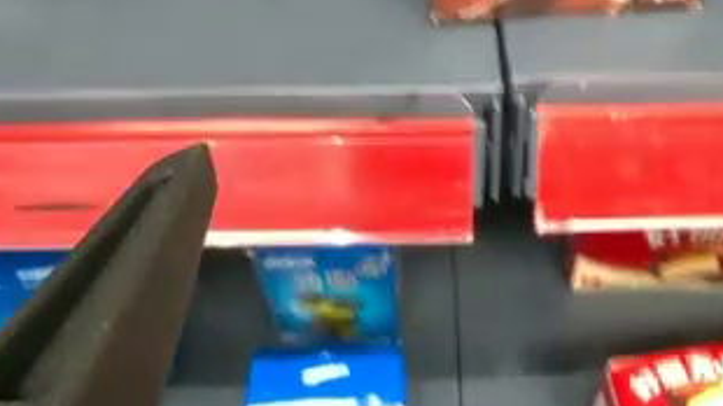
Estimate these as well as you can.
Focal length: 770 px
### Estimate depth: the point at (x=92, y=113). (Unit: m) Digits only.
0.248

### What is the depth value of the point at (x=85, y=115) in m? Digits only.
0.249

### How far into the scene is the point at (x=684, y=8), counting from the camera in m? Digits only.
0.248

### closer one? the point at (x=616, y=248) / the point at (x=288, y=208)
point at (x=288, y=208)

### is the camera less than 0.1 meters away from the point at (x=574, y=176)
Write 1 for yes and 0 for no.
0

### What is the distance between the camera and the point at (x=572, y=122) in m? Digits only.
0.229

